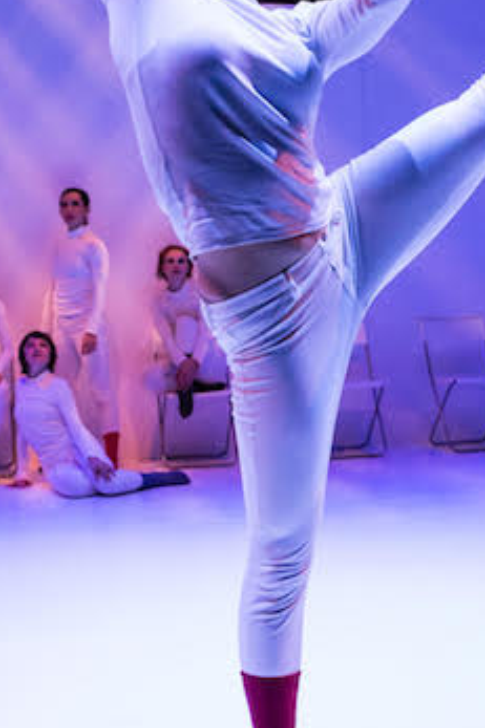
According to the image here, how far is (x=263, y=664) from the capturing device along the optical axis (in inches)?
83.8

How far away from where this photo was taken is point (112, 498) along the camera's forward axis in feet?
20.2

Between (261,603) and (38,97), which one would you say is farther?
(38,97)

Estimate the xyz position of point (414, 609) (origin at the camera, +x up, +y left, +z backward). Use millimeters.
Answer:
(-729, -515, -3898)

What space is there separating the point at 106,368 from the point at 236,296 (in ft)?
16.2

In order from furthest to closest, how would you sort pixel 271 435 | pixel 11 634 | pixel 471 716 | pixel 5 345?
pixel 5 345 > pixel 11 634 > pixel 471 716 > pixel 271 435

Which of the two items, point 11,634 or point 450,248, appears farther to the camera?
point 450,248

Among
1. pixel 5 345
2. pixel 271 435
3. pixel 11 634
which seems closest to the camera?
pixel 271 435

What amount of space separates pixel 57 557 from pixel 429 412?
3.43m

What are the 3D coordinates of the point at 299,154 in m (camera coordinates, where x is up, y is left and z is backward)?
(0.33, -0.09, -1.99)

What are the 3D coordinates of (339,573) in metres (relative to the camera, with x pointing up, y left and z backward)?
(-0.71, -0.33, -4.43)

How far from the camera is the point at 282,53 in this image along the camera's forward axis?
198 cm

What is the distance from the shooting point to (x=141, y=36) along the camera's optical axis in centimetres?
190

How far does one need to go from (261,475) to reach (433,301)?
5762 mm

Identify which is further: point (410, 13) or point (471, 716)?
point (410, 13)

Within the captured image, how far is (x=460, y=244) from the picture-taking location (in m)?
7.66

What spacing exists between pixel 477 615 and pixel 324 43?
2.20 m

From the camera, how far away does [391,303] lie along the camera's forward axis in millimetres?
7600

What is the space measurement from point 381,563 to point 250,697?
2.47 meters

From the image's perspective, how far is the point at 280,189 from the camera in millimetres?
1947

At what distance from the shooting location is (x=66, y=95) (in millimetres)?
7148

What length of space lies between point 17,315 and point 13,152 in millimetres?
903

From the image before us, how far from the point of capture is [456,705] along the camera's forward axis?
3.00 m
